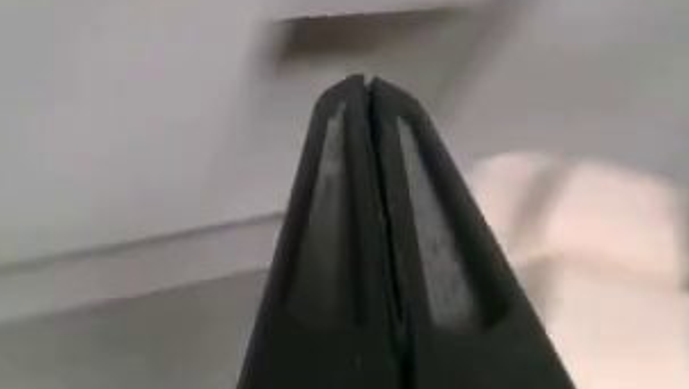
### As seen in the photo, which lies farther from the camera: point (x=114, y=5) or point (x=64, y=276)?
point (x=64, y=276)

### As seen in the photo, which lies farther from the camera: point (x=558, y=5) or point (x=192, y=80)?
point (x=558, y=5)

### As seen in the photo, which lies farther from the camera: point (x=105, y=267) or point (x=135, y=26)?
point (x=105, y=267)

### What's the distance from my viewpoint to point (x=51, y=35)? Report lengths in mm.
408mm

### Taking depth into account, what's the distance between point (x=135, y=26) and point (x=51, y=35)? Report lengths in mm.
50mm

